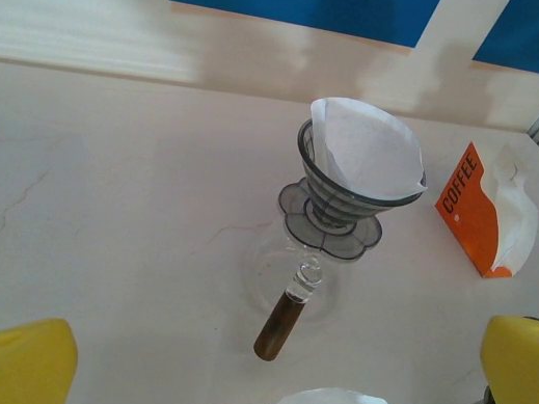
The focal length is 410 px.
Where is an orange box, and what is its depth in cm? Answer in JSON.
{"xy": [465, 208], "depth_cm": 54.4}
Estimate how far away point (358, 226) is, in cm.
36.3
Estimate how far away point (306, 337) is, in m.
0.402
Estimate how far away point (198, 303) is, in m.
0.398
